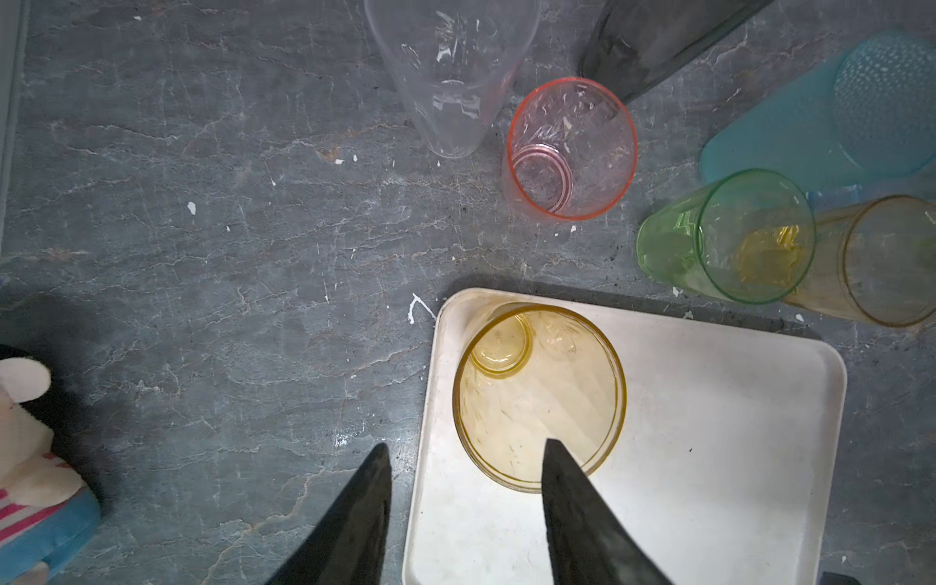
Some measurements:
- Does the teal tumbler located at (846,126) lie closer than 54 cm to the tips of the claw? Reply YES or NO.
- YES
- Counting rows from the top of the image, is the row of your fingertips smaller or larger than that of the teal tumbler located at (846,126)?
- larger
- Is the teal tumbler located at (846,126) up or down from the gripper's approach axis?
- up
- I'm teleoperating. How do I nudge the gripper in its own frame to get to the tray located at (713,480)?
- 23.1 cm right; 20.7 cm down; 13.2 cm forward
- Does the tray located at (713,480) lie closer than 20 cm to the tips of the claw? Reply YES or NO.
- NO
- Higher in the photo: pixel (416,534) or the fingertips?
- the fingertips
